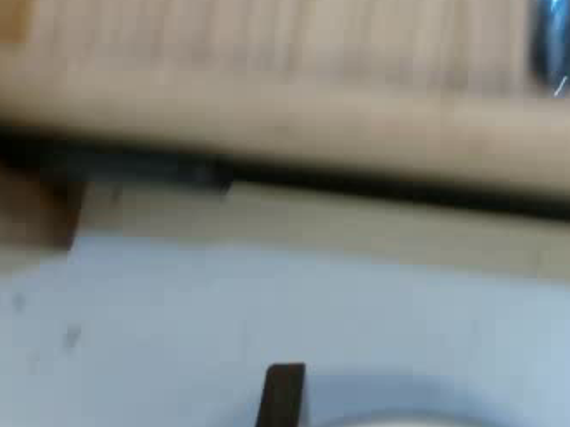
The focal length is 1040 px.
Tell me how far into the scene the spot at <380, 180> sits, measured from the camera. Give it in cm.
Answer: 33.0
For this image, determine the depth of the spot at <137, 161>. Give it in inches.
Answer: 13.5
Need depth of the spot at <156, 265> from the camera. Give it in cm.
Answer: 42.4
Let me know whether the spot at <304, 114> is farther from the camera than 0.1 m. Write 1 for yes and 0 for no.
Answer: 1
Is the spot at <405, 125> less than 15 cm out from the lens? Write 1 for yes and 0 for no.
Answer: 0
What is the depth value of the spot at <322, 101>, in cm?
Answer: 30.0
